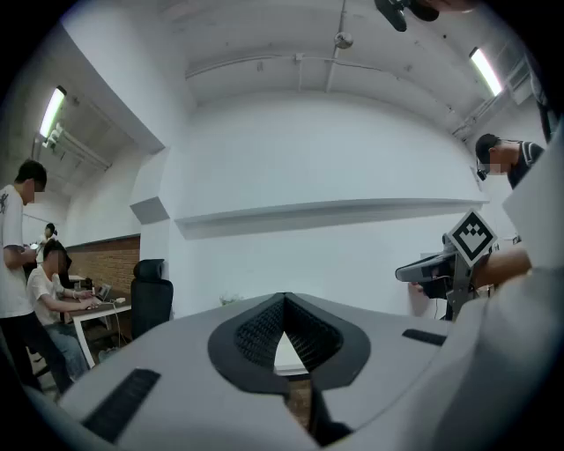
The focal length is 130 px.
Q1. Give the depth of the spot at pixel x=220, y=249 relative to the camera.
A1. Around 101.3 centimetres

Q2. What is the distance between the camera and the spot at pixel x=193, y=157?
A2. Around 104.2 centimetres

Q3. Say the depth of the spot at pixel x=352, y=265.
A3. Around 95.7 centimetres

